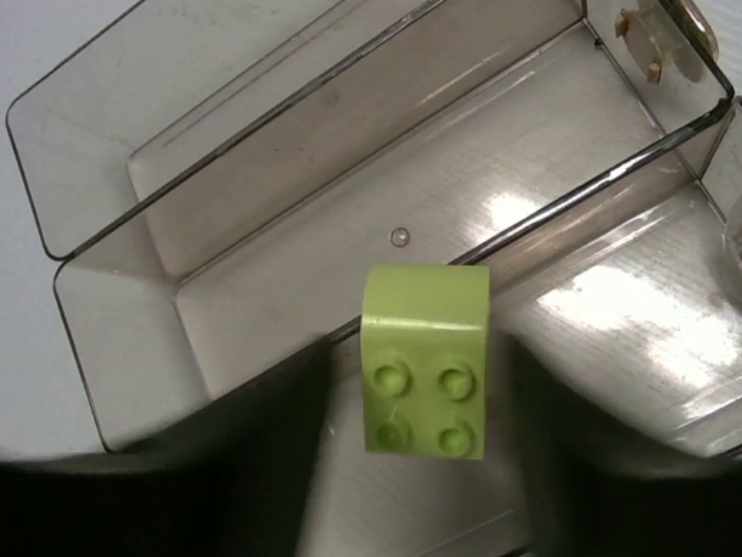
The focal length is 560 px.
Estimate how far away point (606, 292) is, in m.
0.211
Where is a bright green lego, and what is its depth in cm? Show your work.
Position in the image: (425, 312)
Edge pixels: (424, 266), (424, 455)
Apparent span = 455 − 266 = 189 px
Real span ≈ 4.6 cm
Depth = focal length × real span / apparent span = 560 × 4.6 / 189 = 13.6 cm
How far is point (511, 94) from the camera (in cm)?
23.1
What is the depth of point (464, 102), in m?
0.236
